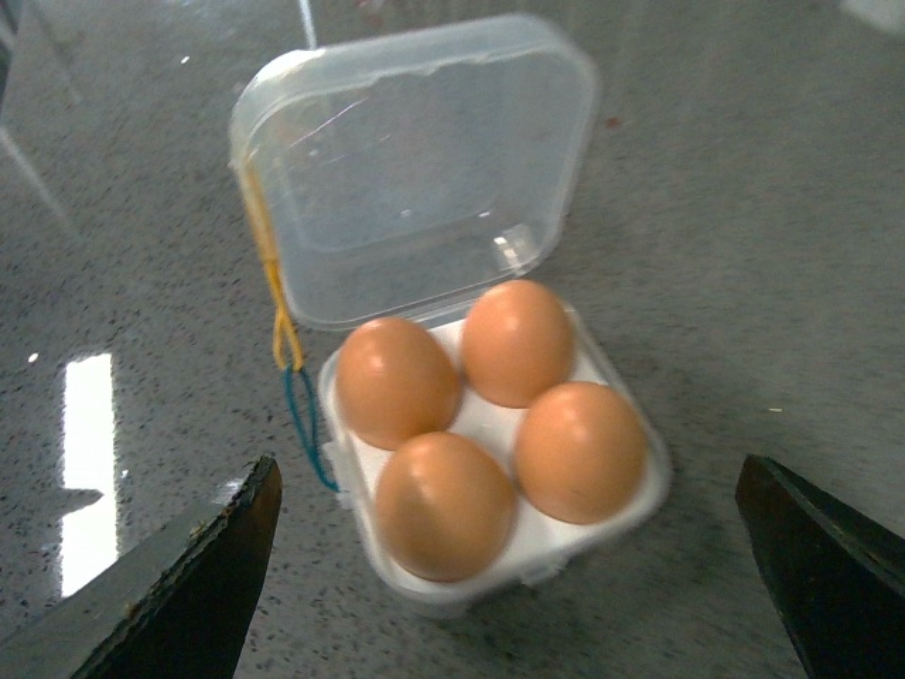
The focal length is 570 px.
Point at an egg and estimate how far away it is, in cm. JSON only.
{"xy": [444, 498], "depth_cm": 15.4}
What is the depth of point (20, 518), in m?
0.206
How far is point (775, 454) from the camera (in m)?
0.225
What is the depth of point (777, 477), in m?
0.091
